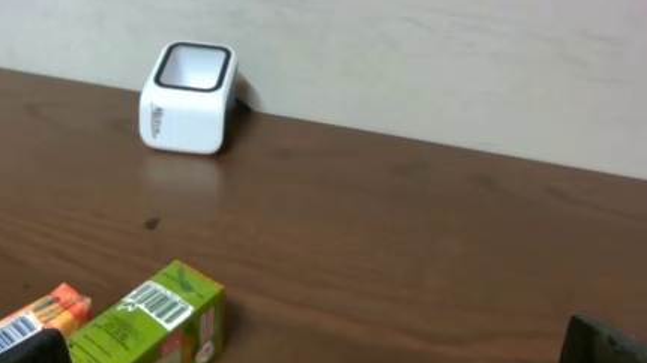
Estimate the camera's range to the surface at column 638, row 144. A rough figure will do.
Answer: Roughly 559 millimetres
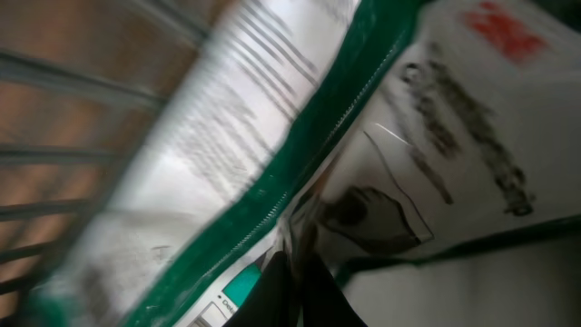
Estimate the camera's range to the surface at column 273, row 282. A rough figure will do.
Answer: Roughly 73 millimetres
